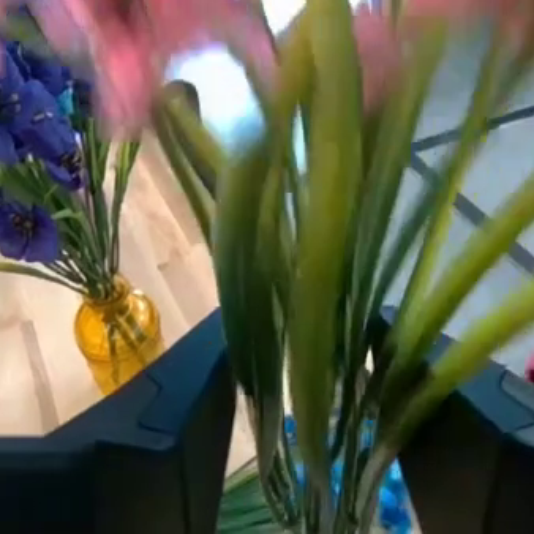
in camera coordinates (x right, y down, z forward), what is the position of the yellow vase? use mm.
[-109, 68, 375]
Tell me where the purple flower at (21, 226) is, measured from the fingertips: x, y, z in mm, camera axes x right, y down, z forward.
[-106, -25, 89]
